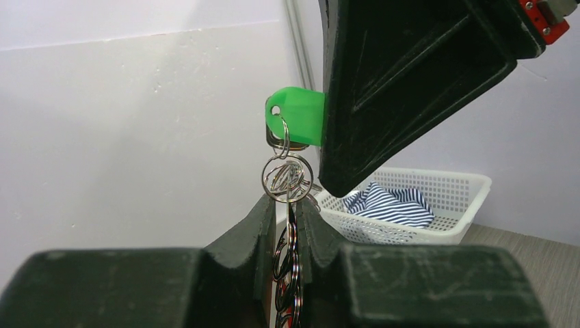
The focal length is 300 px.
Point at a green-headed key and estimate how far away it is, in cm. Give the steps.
Location: (301, 116)
Edges: (291, 141), (296, 87)
Apparent size = sqrt((296 - 291)^2 + (141 - 87)^2) = 54 px
Real size: about 2.2 cm
Depth = focal length * real size / apparent size = 300 * 2.2 / 54 = 12.2 cm
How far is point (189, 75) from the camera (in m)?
0.728
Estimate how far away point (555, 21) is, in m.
0.087
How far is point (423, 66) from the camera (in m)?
0.106
